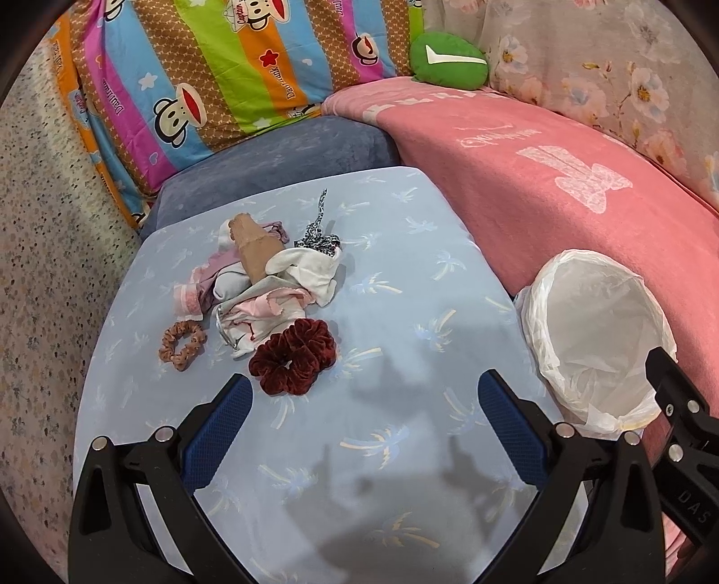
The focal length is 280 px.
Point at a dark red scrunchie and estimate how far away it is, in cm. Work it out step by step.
Position in the image: (290, 360)
Edge pixels: (274, 333), (315, 380)
Size in the image = √((315 - 274)² + (380 - 333)²) = 62 px
Real size ≈ 6.1 cm
Depth = focal length × real size / size in the image = 280 × 6.1 / 62 = 27.5 cm
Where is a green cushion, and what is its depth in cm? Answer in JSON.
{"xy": [470, 72], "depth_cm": 81.8}
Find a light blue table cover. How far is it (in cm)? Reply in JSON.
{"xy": [378, 477], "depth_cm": 19.1}
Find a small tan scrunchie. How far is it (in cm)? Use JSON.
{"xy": [180, 360], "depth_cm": 26.8}
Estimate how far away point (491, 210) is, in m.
0.476
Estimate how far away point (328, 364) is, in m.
0.257
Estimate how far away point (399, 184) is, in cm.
46.1
